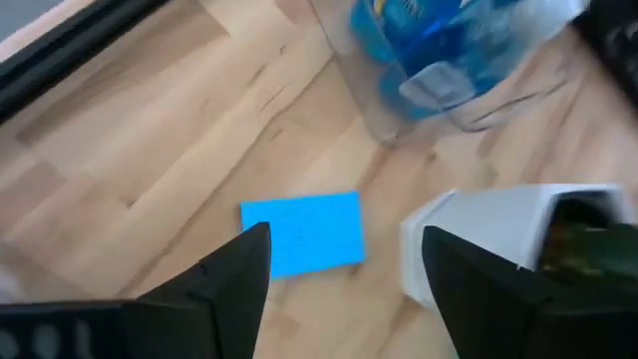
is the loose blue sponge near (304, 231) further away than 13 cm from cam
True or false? true
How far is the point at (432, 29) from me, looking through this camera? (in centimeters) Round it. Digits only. 26
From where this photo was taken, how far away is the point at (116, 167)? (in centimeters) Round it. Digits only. 24
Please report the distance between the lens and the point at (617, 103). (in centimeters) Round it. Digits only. 48
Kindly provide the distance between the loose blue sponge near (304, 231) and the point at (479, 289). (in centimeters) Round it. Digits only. 21
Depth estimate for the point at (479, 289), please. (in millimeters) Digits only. 74
